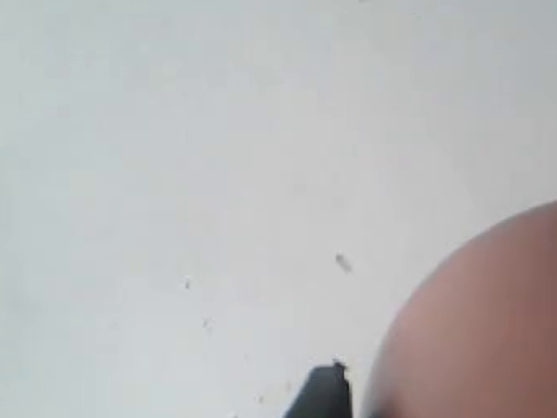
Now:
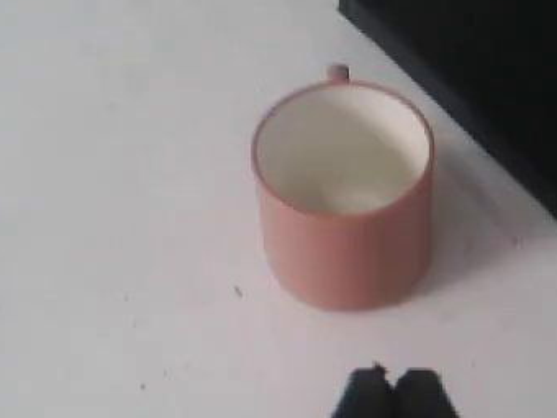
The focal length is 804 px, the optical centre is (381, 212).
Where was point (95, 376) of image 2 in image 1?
[177, 409]
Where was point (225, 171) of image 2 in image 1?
[309, 55]
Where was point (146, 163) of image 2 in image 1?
[193, 52]
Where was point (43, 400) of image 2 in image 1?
out of view
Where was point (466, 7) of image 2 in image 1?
out of view
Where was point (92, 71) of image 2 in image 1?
out of view
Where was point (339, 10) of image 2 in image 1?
out of view
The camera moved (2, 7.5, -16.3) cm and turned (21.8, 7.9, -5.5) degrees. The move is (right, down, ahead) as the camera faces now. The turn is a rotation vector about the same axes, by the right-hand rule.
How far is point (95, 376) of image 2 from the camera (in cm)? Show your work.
Same point in image 1: (177, 409)
Lens distortion: small
Without the rotation = (177, 409) rotated by (-21.8, -7.9, 5.5) degrees = (-41, 776)
Disparity in y = 776 - 376 = 400 px
Pixels from centre = 776 - 212 = 564 px
Depth = (focal length * move down - pixels from centre * move ahead) / disparity = (804 * 7.5 - 564 * (-16.3)) / 400 = (6030 - (-9193.2)) / 400 = 15223.2 / 400 = 38.1 cm
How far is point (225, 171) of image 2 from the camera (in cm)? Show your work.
Same point in image 1: (309, 55)
Lens distortion: small
Without the rotation = (309, 55) rotated by (-21.8, -7.9, 5.5) degrees = (195, 353)
Disparity in y = 353 - 171 = 182 px
Pixels from centre = 353 - 212 = 141 px
Depth = (focal length * move down - pixels from centre * move ahead) / disparity = (804 * 7.5 - 141 * (-16.3)) / 182 = (6030 - (-2298.3)) / 182 = 8328.3 / 182 = 45.8 cm
